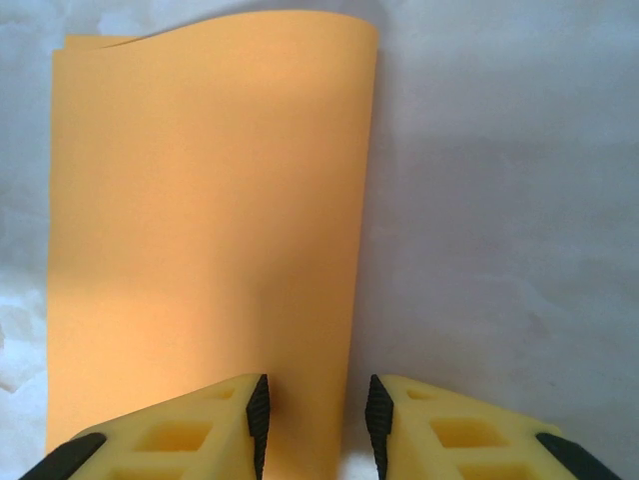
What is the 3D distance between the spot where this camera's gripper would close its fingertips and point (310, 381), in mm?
4

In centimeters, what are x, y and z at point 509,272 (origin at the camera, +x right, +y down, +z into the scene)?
(4.1, 0.6, 8.4)

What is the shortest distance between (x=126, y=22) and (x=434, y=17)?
8.0 centimetres

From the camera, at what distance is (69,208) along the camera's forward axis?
0.115 m

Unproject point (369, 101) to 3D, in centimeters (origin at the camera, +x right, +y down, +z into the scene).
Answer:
(1.1, -3.2, 8.7)

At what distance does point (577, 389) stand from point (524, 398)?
0.011m

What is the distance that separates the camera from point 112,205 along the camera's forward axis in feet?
0.359

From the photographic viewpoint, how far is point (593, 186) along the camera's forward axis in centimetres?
7.8

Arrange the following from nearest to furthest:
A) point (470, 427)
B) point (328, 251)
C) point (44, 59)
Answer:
point (470, 427) → point (328, 251) → point (44, 59)

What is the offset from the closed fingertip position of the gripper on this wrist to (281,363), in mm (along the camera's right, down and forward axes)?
(-10, -6, 3)

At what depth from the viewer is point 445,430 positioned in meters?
0.071

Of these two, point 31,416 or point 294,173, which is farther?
point 31,416

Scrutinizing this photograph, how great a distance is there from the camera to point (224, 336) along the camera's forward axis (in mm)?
101

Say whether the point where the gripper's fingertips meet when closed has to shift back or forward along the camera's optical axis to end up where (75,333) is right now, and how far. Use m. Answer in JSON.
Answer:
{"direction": "forward", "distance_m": 0.025}

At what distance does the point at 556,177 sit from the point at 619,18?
0.102 feet

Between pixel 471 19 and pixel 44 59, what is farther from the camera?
pixel 44 59

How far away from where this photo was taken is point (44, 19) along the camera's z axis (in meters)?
0.112

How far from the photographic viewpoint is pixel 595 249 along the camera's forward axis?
0.259ft

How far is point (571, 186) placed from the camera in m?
0.079

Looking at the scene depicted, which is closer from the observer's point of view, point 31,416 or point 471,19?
point 471,19

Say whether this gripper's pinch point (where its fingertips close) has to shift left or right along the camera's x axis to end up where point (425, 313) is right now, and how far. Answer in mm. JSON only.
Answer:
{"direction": "right", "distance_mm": 24}

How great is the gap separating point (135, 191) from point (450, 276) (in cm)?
8.4

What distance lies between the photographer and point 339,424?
3.77 inches

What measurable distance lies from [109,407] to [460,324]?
0.338 ft

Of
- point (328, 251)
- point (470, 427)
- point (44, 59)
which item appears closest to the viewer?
point (470, 427)

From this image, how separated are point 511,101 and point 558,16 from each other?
0.058ft

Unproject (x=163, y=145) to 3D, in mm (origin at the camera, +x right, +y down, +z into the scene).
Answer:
(-41, -26, 102)
